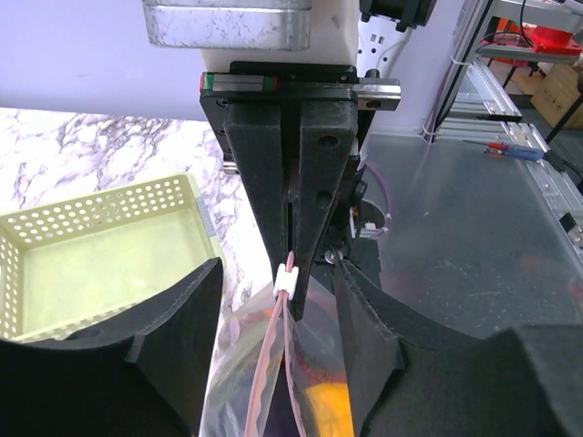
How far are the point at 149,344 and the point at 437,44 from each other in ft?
2.633

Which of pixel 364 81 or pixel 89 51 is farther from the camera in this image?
pixel 89 51

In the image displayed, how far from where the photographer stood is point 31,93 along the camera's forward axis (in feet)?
2.608

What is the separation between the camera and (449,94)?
758 mm

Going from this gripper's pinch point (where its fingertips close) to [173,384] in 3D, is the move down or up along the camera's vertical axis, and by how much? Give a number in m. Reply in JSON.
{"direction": "down", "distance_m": 0.020}

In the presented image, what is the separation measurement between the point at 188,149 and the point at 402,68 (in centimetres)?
48.0

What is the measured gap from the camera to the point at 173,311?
9.0cm

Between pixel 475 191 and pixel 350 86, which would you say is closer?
pixel 350 86

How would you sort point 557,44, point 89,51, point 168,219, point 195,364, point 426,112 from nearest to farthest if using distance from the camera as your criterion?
1. point 195,364
2. point 168,219
3. point 89,51
4. point 426,112
5. point 557,44

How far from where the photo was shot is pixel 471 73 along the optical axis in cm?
107.6

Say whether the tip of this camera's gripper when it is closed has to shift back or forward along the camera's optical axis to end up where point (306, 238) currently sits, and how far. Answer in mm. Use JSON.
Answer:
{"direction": "forward", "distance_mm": 26}

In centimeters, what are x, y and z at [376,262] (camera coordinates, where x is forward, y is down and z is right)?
(60.6, 6.7, 13.9)

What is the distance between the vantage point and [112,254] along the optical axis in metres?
0.572

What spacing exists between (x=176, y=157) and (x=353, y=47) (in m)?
0.658

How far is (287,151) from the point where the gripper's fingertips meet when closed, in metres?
0.051

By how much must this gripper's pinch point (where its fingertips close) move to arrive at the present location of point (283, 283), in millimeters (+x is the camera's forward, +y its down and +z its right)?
(30, 11, 1)

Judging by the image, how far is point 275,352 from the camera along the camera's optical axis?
0.186 metres

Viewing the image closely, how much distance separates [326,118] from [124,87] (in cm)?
80.0

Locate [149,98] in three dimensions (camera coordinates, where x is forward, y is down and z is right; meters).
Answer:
(0.802, -0.281, -0.327)

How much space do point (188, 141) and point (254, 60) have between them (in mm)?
673

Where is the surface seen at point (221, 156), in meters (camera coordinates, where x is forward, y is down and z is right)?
(0.744, -0.139, -0.151)

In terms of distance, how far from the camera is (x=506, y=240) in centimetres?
66.2

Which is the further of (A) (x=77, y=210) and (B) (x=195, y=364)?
(A) (x=77, y=210)

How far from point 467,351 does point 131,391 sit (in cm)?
5.7

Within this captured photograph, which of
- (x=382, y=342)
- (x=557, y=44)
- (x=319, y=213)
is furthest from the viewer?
(x=557, y=44)

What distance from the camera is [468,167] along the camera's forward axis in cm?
78.7

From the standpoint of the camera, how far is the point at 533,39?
119.7cm
